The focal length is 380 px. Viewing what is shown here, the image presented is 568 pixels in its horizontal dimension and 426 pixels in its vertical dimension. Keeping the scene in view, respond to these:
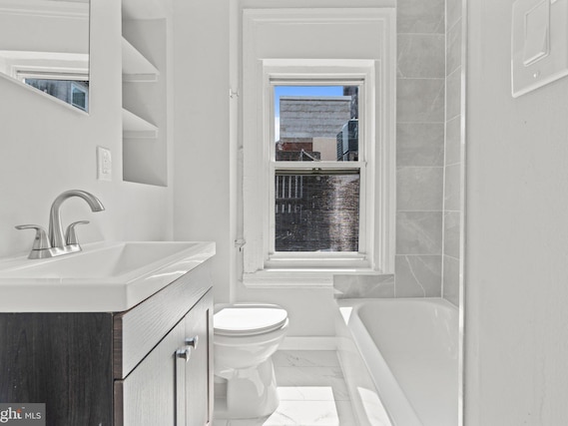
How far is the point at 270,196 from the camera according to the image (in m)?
2.69

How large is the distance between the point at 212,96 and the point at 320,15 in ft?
2.84

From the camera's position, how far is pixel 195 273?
4.03 feet

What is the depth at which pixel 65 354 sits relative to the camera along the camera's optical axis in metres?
0.65

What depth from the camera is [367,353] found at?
5.01 ft

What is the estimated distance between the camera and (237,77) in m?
2.51

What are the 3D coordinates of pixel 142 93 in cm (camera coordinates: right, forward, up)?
(-82, 224, 69)

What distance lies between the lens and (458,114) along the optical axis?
2168mm

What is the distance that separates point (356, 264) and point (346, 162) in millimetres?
721

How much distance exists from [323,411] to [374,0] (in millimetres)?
2411

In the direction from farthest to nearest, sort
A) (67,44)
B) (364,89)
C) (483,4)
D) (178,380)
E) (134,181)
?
(364,89) → (134,181) → (67,44) → (178,380) → (483,4)

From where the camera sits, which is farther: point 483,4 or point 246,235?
point 246,235

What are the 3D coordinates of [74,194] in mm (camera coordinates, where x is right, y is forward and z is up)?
(-597, 1112, 54)

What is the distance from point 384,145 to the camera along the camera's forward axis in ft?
7.98

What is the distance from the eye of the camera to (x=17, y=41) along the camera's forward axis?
1.09m

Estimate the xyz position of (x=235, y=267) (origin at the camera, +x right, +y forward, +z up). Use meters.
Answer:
(-0.32, 2.51, -0.36)

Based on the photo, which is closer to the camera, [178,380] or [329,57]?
[178,380]

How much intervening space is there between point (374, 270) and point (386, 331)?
426 mm

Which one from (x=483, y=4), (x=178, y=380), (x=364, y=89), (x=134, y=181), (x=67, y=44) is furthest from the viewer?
(x=364, y=89)

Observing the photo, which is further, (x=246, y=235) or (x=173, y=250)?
(x=246, y=235)

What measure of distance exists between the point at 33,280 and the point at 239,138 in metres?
2.00

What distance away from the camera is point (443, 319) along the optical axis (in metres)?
2.18

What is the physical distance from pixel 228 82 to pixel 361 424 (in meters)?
1.94
